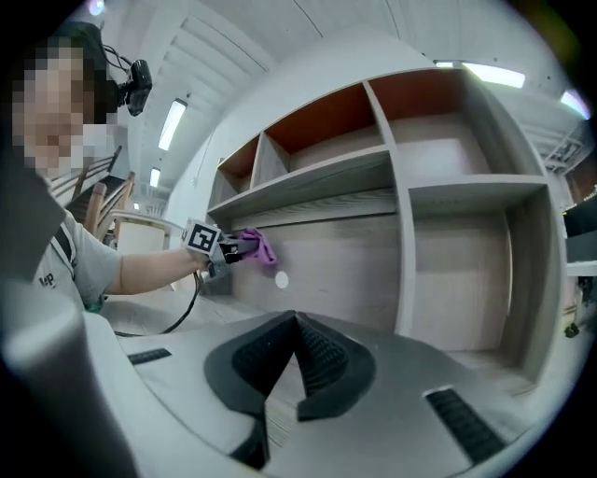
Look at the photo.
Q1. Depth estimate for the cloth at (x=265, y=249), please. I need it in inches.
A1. approximately 15.3 inches

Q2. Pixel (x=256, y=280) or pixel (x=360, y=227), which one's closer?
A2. pixel (x=360, y=227)

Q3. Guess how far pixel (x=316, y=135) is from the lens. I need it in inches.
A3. approximately 14.6 inches

